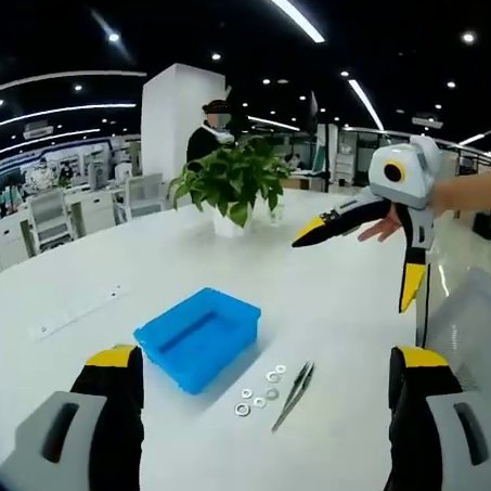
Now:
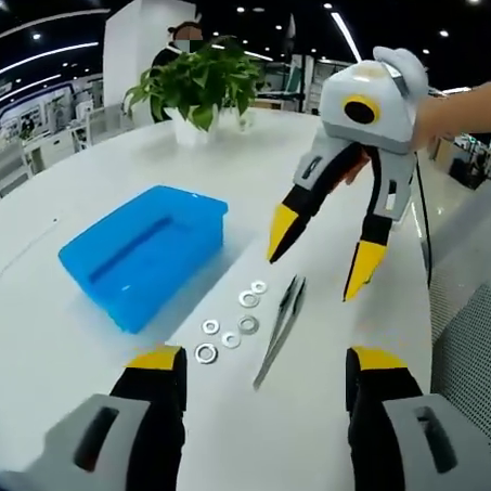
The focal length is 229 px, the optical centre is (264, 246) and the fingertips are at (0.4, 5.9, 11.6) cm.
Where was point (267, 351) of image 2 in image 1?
[283, 409]
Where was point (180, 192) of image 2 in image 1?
[224, 296]
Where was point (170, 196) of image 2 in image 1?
[217, 298]
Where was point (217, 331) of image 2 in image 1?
[250, 396]
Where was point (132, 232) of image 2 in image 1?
[188, 321]
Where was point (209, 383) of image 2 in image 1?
[243, 427]
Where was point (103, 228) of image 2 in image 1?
[168, 316]
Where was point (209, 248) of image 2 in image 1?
[246, 341]
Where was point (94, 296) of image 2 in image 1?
[163, 364]
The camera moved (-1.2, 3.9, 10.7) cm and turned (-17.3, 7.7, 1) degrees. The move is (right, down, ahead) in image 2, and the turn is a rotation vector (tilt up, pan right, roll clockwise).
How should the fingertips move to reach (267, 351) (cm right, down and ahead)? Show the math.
Same point in image 1: (283, 409)
Lens distortion: too large to triangulate
Depth by eye ≈ 17.2 cm
Right of the camera ≈ 0.2 cm
Down from the camera ≈ 8.5 cm
Offset = (right, down, depth) − fingertips = (0.2, 8.5, 17.2) − (0.4, 5.9, 11.6) = (-0.2, 2.6, 5.6) cm
Between the fingers? no
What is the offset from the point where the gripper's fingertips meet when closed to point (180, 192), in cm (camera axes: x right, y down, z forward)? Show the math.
Same point in image 1: (224, 296)
Lens distortion: too large to triangulate
Depth by eye ≈ 26.8 cm
Right of the camera ≈ -10.6 cm
Down from the camera ≈ -6.8 cm
Offset = (right, down, depth) − fingertips = (-10.6, -6.8, 26.8) − (0.4, 5.9, 11.6) = (-11.0, -12.7, 15.2) cm
Between the fingers? no
